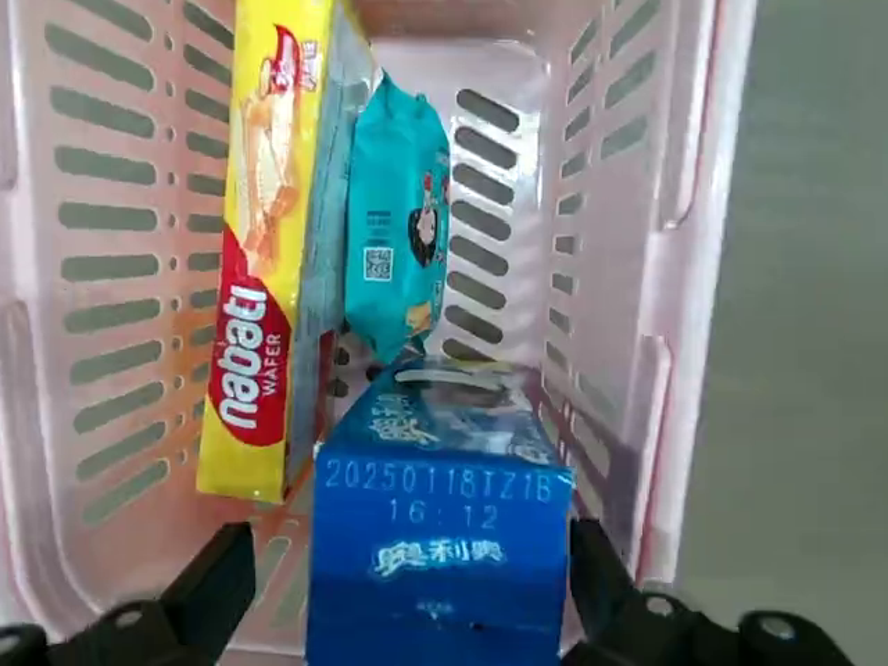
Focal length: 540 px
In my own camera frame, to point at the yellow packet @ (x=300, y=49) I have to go up.
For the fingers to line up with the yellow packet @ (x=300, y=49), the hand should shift 4.1 centimetres left.
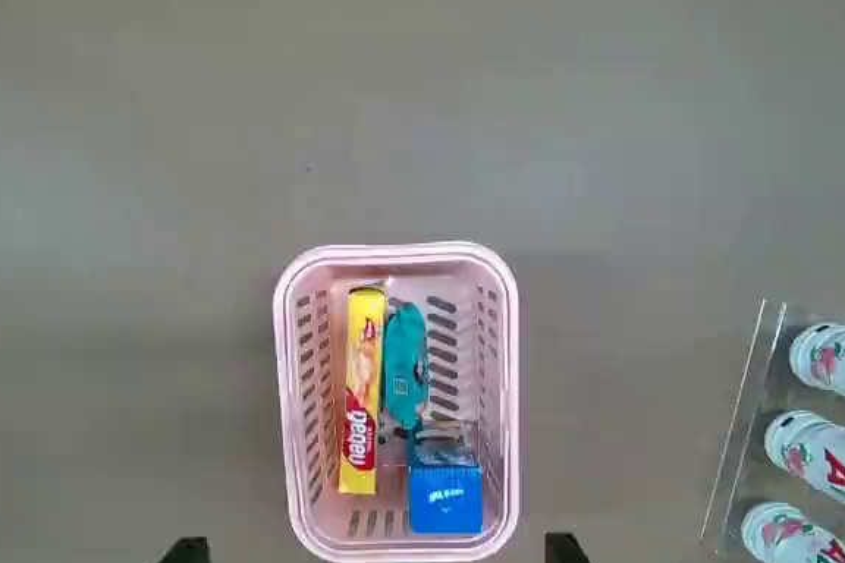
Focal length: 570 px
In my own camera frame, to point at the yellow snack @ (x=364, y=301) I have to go up.
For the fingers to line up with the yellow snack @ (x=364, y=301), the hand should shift 3.8 centimetres left.
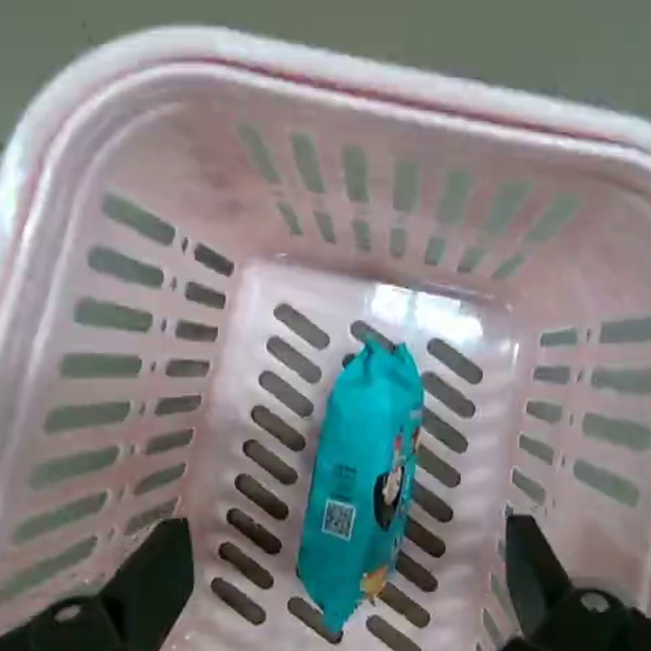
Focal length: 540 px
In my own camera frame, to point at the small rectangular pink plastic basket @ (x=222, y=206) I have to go up.
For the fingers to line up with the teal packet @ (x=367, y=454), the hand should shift 0.2 centimetres right.
